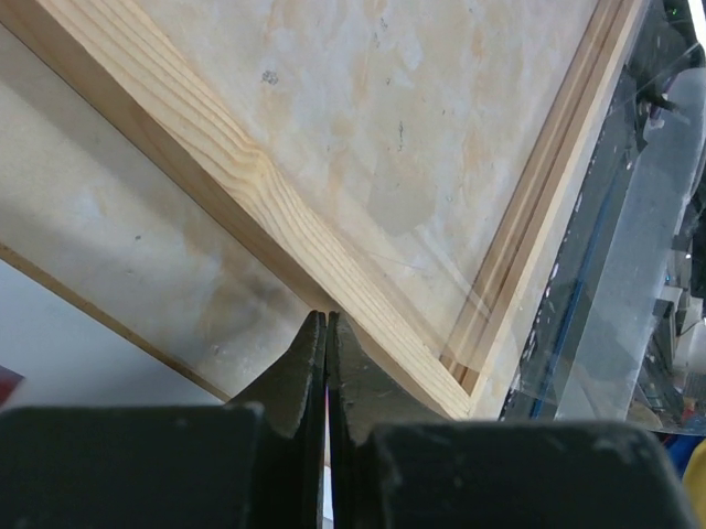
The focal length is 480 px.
point x=34, y=189 distance to camera	3.7 inches
range to point x=183, y=284	5.0 inches
point x=83, y=92 distance from viewpoint	3.8 inches
distance from camera to point x=280, y=197	4.8 inches
point x=664, y=30 distance from viewpoint	18.1 inches
